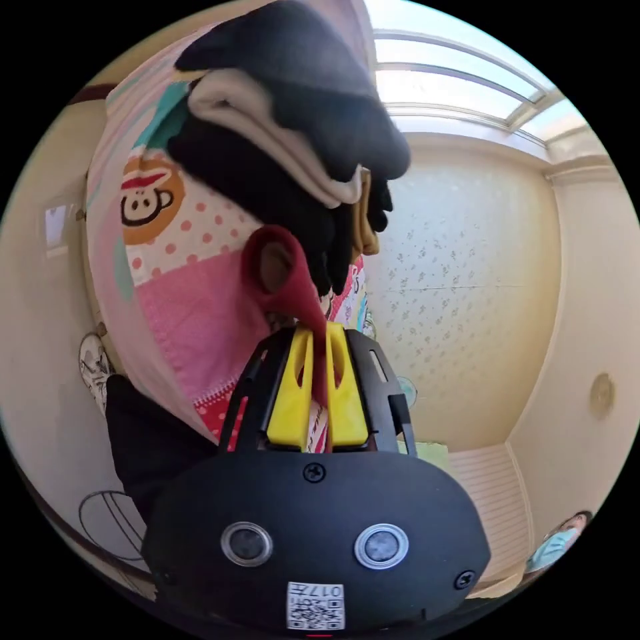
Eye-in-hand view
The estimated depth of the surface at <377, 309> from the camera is 202.7 centimetres.
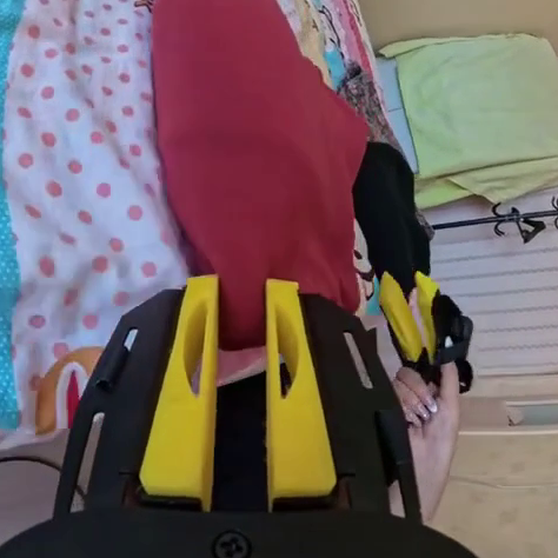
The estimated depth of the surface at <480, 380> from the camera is 239.8 centimetres.
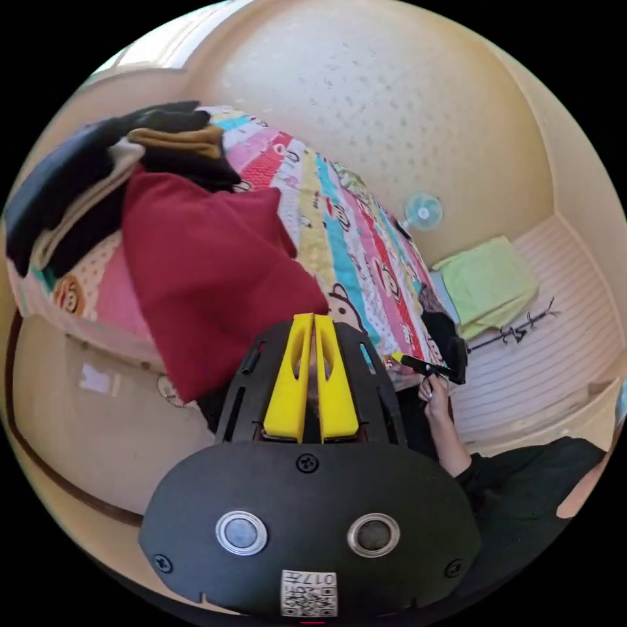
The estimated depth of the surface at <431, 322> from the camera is 92.9 centimetres.
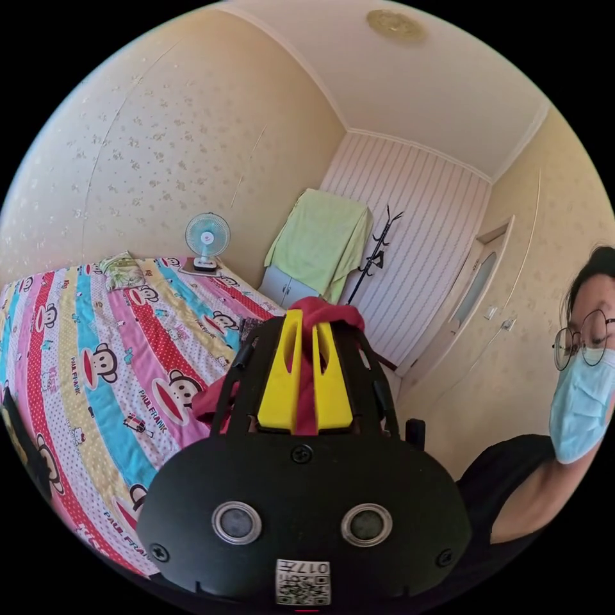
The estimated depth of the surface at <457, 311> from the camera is 190.5 centimetres.
